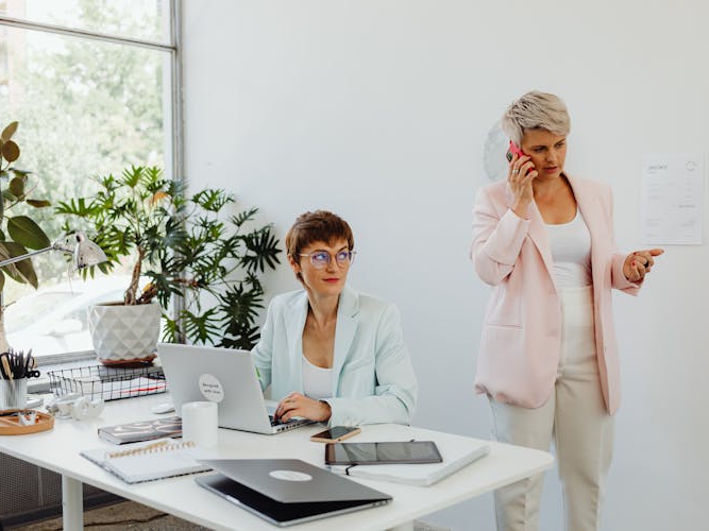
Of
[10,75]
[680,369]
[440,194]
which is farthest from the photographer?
[10,75]

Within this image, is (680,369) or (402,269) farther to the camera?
(402,269)

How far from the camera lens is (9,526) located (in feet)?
12.2

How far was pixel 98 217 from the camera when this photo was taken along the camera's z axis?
427cm

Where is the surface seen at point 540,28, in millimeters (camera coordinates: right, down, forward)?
(708, -905, 3201)

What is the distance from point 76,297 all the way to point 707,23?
3288 millimetres

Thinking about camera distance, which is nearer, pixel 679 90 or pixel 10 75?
pixel 679 90

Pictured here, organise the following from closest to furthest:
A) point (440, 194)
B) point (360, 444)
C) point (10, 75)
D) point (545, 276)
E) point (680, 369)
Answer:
1. point (360, 444)
2. point (545, 276)
3. point (680, 369)
4. point (440, 194)
5. point (10, 75)

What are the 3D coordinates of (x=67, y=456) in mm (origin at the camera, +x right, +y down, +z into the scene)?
(-691, 459, 2043)

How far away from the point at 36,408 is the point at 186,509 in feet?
4.02

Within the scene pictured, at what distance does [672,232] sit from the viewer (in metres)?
2.88

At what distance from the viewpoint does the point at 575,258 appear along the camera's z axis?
2.49 metres

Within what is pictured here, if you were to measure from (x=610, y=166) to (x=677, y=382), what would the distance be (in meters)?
0.80

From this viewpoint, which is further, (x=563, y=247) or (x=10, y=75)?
(x=10, y=75)

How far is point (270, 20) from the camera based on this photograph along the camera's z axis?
4391mm

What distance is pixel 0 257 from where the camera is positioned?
330 cm

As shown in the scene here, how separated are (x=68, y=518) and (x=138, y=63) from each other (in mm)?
3102

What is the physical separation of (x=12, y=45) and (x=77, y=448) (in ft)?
9.41

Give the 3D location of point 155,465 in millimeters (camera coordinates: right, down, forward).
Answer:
(-437, 441, 1865)

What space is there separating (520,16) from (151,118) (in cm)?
239

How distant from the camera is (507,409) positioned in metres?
2.48

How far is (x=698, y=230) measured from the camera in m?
2.81

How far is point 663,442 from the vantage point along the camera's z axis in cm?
293
